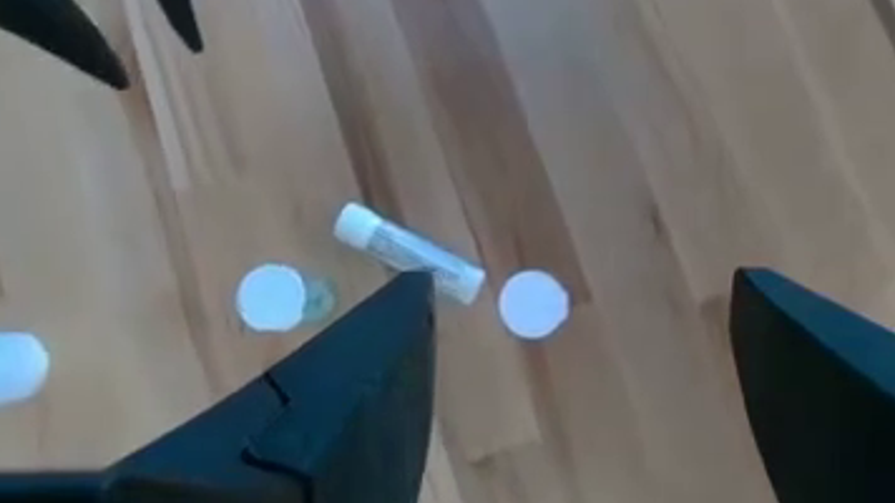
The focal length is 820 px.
(1) Suppose someone rolled the white cap located at column 534, row 300 directly at the white-capped bottle located at column 365, row 232. Would it head toward the right or left of the photo?
Solution: left
(2) Would a gripper moving from the white-capped bottle located at column 365, row 232 to the white cap located at column 534, row 300 need to go rightward in the frame?
Solution: yes
